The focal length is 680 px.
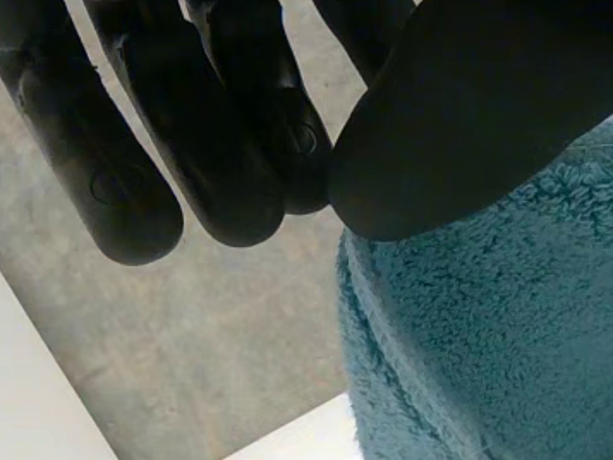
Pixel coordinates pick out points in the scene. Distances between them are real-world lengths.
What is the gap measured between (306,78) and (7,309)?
13.72 inches

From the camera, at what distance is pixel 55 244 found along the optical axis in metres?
0.647

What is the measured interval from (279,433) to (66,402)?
0.200 m

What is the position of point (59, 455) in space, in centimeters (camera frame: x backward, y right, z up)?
(-56.6, -21.0, -19.2)

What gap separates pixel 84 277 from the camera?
0.649 meters

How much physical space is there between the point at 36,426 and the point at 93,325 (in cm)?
12.0

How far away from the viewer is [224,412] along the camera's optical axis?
25.70 inches

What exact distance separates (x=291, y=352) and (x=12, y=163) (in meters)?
0.319

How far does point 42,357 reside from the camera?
62.5 centimetres

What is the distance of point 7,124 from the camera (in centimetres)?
64.0

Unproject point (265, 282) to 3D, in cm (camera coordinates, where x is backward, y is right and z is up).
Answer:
(-64.1, -3.9, -5.0)

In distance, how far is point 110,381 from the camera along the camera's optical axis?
656 millimetres

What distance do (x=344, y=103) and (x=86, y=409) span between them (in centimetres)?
38.7

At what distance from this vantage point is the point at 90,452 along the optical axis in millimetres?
608

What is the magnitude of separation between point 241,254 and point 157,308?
3.82 inches

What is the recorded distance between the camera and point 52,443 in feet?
1.854

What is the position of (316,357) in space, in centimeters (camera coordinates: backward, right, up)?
(-64.5, 1.0, -12.3)

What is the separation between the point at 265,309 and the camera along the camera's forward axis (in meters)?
0.644
